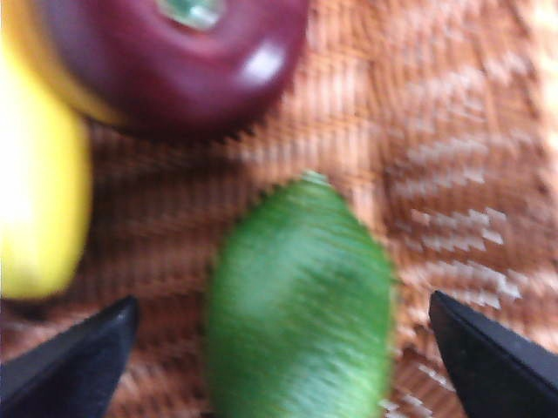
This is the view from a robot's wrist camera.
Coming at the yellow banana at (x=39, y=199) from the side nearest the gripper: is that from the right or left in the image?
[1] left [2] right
2
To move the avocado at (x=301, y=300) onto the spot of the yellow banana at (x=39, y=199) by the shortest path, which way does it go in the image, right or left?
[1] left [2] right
1
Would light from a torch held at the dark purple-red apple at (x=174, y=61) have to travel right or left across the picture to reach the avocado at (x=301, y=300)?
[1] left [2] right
2
